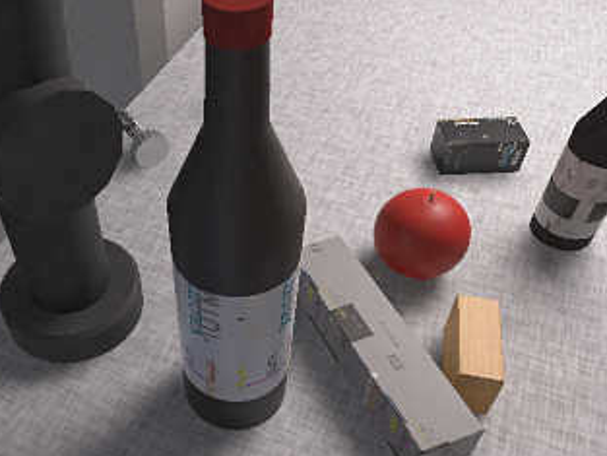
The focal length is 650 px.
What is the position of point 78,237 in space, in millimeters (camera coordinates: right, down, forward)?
(-155, 7, 431)

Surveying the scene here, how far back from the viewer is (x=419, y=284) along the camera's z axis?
0.571 metres

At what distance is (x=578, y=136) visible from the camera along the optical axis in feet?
1.813

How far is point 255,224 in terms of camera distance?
32.4 cm

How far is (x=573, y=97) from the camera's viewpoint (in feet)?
2.579

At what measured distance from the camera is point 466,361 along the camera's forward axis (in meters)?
0.465

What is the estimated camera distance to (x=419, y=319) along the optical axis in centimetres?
54.5

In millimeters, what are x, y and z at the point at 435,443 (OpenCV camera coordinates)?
(81, 136, 425)

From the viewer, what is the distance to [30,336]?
1.503 feet

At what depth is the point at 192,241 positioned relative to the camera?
1.082ft
